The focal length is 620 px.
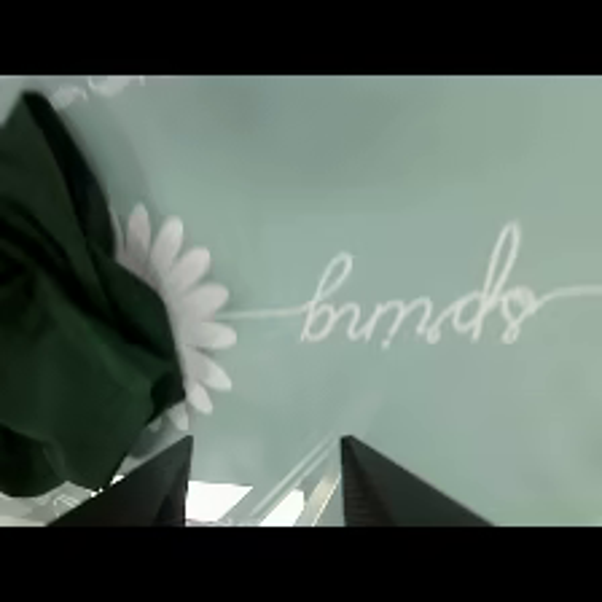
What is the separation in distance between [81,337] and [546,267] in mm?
214

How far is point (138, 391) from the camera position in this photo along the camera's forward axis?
0.994 ft

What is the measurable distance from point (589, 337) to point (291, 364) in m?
0.121

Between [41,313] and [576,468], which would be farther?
[41,313]

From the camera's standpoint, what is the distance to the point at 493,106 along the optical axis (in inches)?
8.40

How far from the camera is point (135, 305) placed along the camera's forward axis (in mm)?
304

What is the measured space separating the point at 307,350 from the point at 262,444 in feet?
0.195

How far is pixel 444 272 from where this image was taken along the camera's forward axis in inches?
9.32

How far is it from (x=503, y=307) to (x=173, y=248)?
152mm

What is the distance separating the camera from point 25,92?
30.6 cm

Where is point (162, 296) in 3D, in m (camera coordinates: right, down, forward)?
(-0.049, -0.019, 0.308)

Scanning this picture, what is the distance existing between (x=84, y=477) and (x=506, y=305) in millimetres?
227

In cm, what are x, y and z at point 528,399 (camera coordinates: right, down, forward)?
(10.2, 2.5, 23.5)

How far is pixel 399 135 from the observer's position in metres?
0.231

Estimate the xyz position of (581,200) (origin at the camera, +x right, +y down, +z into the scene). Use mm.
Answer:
(108, -45, 209)

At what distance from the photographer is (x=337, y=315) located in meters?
0.264

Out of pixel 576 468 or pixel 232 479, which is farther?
pixel 232 479

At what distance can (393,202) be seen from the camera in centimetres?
23.8

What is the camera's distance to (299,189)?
256mm

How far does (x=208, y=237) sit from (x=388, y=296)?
0.292 feet
